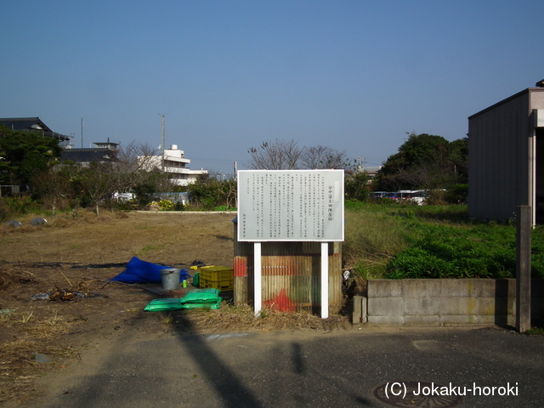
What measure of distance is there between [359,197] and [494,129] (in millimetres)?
14795

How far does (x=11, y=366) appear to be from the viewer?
4453 millimetres

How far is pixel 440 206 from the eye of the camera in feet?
79.4

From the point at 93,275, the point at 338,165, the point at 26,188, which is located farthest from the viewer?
the point at 338,165

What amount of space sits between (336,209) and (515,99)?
33.5ft

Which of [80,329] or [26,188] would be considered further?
[26,188]

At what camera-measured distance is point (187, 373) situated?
440cm

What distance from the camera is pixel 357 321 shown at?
5.68 m

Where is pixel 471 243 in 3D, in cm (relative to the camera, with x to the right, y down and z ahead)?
(333, 66, 779)

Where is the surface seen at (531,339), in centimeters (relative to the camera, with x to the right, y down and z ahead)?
(283, 148, 508)

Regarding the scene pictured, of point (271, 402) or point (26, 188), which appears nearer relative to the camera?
point (271, 402)

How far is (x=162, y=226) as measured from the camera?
19.1m

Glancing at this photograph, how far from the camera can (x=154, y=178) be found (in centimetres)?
3055

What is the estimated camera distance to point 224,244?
13.7m

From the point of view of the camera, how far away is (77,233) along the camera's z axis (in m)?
16.7

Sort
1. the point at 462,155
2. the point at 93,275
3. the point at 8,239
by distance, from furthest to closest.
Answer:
the point at 462,155, the point at 8,239, the point at 93,275

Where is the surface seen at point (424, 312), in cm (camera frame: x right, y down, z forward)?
(184, 131, 563)

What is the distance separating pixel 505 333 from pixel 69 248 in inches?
456

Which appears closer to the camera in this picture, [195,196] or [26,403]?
[26,403]

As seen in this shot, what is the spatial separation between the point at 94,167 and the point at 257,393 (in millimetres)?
29025

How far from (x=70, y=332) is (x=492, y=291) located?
5080 millimetres

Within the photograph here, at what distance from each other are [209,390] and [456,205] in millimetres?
23865

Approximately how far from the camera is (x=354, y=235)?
8578 millimetres
